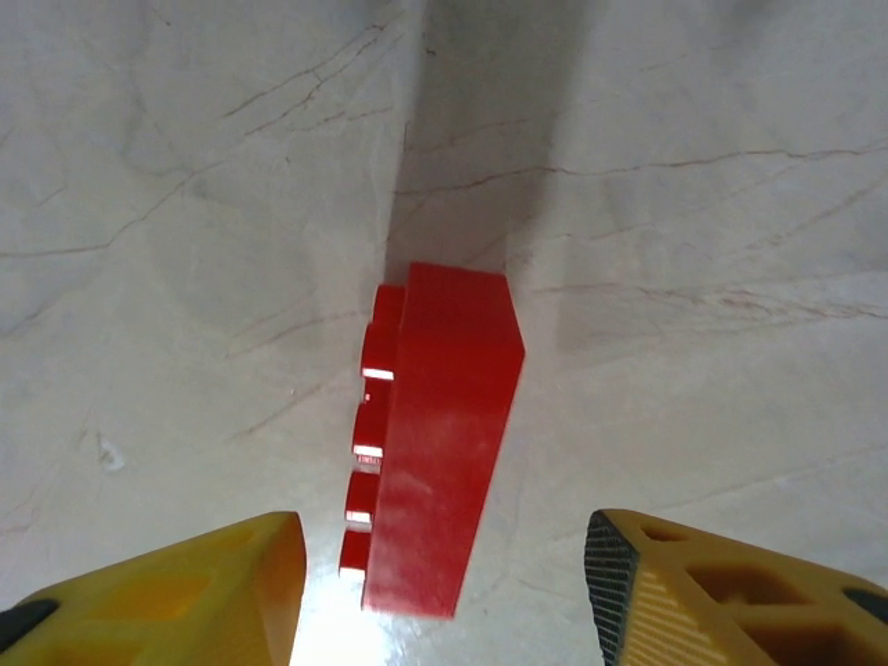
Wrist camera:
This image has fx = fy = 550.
1. What left/right and up/down correction puts the red lego at (x=430, y=444) dead ahead of the jaws?
left 0.3cm, then up 1.7cm
